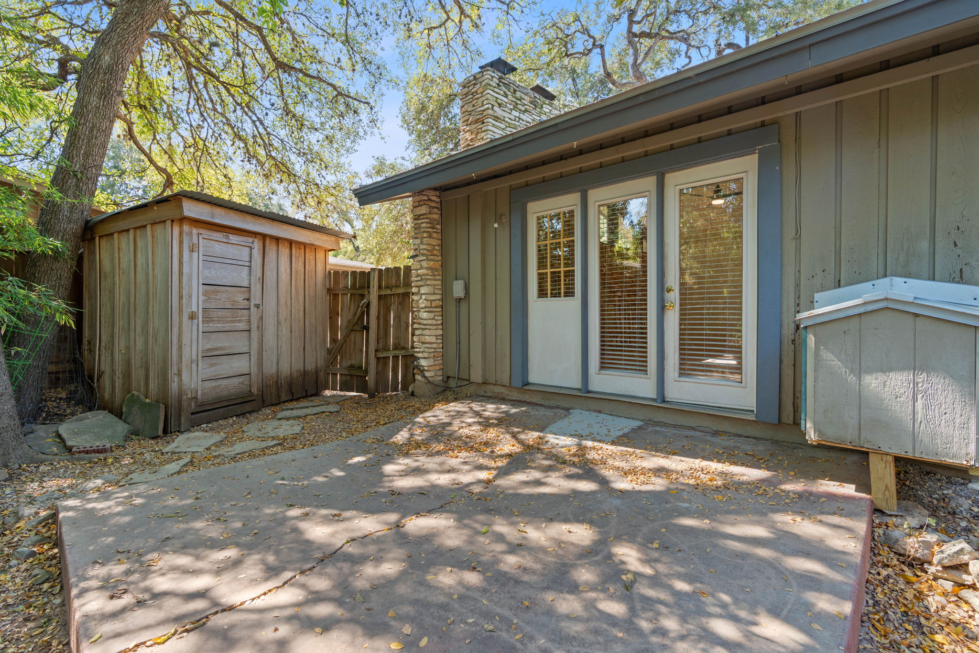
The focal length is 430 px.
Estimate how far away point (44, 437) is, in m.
3.562
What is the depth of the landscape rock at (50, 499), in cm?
268.6
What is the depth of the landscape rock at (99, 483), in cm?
288.9
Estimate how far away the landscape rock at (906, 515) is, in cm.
214.6
